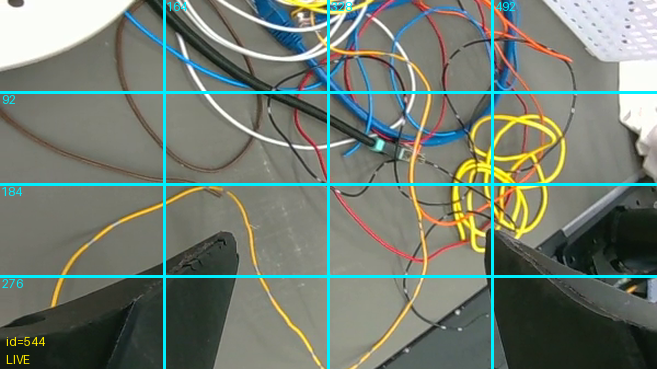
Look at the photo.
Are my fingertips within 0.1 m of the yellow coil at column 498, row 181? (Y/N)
N
